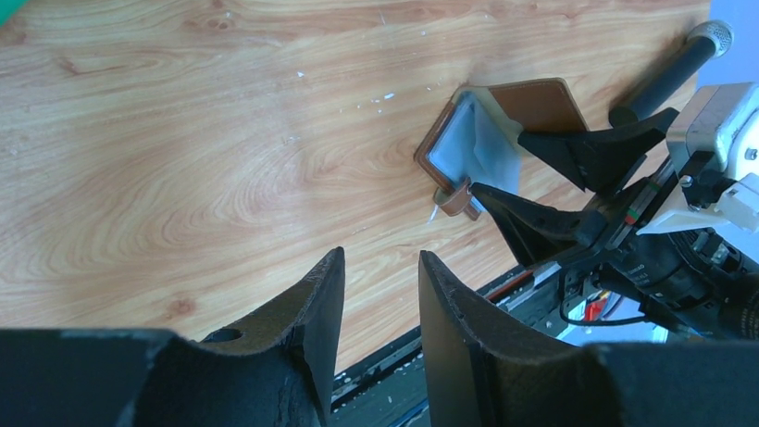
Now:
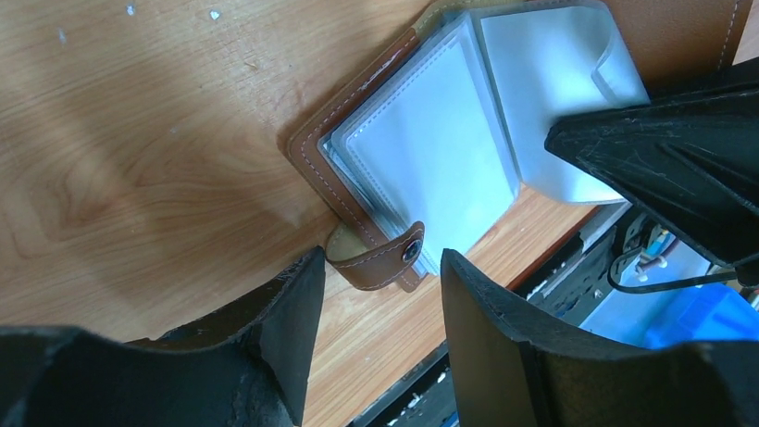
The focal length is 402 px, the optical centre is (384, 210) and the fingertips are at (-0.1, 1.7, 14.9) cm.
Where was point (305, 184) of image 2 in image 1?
[424, 172]
